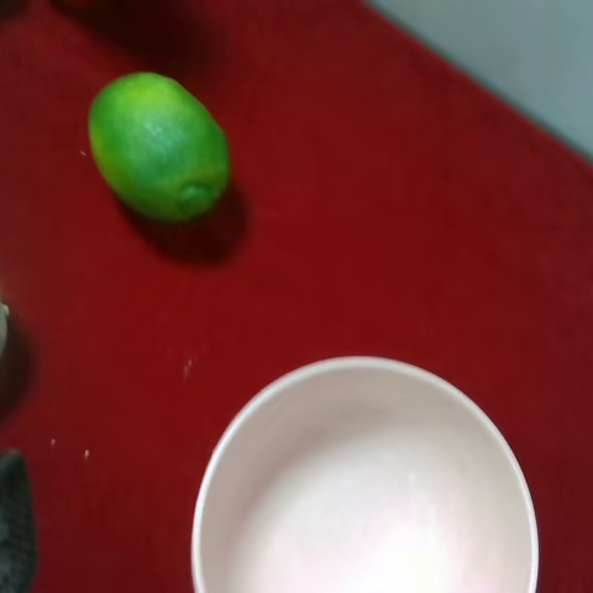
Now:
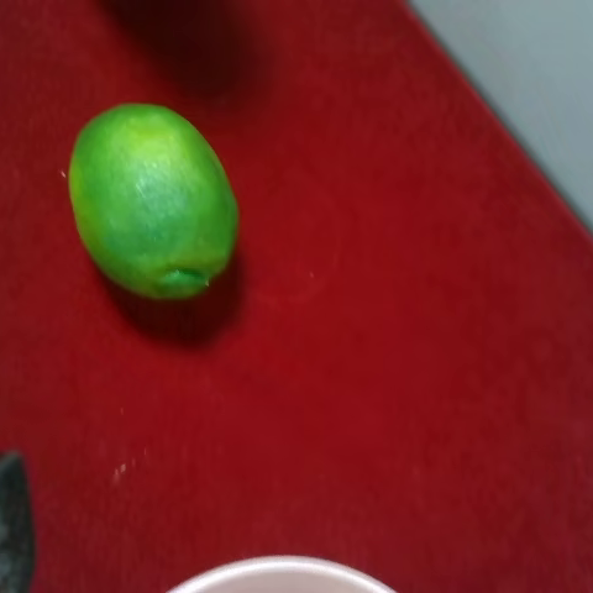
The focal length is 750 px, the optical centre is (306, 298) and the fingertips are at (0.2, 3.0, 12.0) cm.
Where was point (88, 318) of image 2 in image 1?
[129, 254]
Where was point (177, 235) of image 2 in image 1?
[185, 156]
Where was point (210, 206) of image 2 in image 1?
[204, 131]
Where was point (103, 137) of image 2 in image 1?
[110, 101]
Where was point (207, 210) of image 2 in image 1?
[202, 134]
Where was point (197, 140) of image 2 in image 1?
[180, 87]
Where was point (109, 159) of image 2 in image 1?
[119, 113]
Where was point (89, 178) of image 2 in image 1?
[107, 132]
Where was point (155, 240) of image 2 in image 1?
[169, 163]
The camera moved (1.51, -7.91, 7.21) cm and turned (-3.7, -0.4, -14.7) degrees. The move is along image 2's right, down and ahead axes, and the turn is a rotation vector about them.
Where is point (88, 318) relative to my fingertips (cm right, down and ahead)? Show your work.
In image 1: (129, 254)
Lens distortion: small
Without the rotation = (129, 254) rotated by (3.7, 0.4, 14.7) degrees = (156, 163)
Disparity in y = 163 - 318 = -155 px
Pixels from centre = 163 - 298 = -135 px
Depth = (focal length × move down - pixels from centre × move ahead) / disparity = (750 × (-7.91) - (-135) × 7.21) / (-155) = (-5932.5 - (-973.35)) / (-155) = -4959.15 / (-155) = 32.0 cm
Right of the camera = (x - centre x) × depth / focal length = (88 - 306) × 32.0 / 750 = -9.3 cm
Down from the camera = (y - centre y) × depth / focal length = (318 - 298) × 32.0 / 750 = 0.9 cm
Offset = (right, down, depth) - fingertips = (-9.3, 0.9, 32.0) - (0.2, 3.0, 12.0) = (-9.5, -2.1, 20.0) cm
Between the fingers? no
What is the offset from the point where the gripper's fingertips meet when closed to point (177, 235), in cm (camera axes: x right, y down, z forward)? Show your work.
In image 1: (185, 156)
Lens distortion: small
Without the rotation = (185, 156) rotated by (3.7, 0.4, 14.7) degrees = (235, 80)
Disparity in y = 80 - 235 = -155 px
Pixels from centre = 80 - 298 = -218 px
Depth = (focal length × move down - pixels from centre × move ahead) / disparity = (750 × (-7.91) - (-218) × 7.21) / (-155) = (-5932.5 - (-1571.78)) / (-155) = -4360.72 / (-155) = 28.1 cm
Right of the camera = (x - centre x) × depth / focal length = (177 - 306) × 28.1 / 750 = -4.8 cm
Down from the camera = (y - centre y) × depth / focal length = (235 - 298) × 28.1 / 750 = -2.4 cm
Offset = (right, down, depth) - fingertips = (-4.8, -2.4, 28.1) - (0.2, 3.0, 12.0) = (-5.0, -5.4, 16.1) cm
Between the fingers? no
